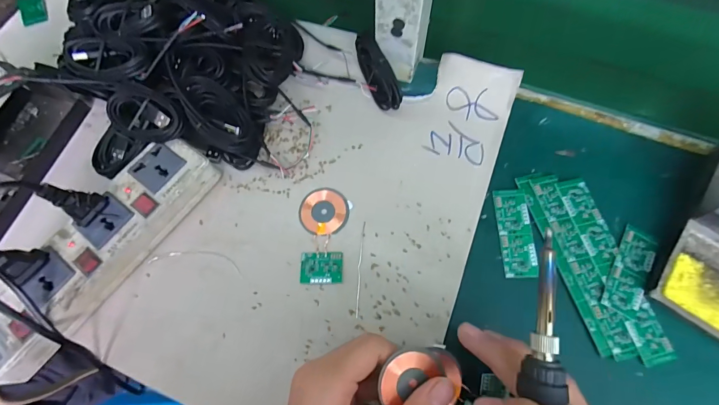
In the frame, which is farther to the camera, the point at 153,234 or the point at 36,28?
the point at 36,28

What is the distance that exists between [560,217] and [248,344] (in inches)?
10.53

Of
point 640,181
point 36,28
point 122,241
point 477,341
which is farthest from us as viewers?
point 36,28

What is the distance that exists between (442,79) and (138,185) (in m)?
0.28

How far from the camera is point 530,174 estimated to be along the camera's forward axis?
304 millimetres

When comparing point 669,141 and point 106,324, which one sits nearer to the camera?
point 106,324

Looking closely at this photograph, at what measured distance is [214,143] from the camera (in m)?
0.29

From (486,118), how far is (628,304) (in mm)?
185

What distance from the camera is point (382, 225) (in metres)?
0.29

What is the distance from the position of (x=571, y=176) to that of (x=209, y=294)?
1.044 feet

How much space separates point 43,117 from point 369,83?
1.076 feet

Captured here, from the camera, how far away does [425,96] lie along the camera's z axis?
334 millimetres

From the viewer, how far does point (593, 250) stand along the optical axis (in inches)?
10.87

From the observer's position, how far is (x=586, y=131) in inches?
12.61

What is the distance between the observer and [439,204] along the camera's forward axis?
11.72 inches

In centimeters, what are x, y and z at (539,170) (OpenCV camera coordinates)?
(15.7, -2.8, 30.5)

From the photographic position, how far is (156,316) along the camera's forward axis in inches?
10.73

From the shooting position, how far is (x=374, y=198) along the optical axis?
30.2 centimetres

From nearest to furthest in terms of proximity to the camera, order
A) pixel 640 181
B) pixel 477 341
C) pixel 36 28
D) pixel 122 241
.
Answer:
1. pixel 477 341
2. pixel 122 241
3. pixel 640 181
4. pixel 36 28

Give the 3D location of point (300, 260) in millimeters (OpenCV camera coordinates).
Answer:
(-48, 47, 285)

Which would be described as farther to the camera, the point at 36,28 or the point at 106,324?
the point at 36,28

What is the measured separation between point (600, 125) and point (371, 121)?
0.21 m

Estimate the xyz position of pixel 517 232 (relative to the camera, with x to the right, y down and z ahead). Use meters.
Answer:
(0.128, 0.024, 0.284)
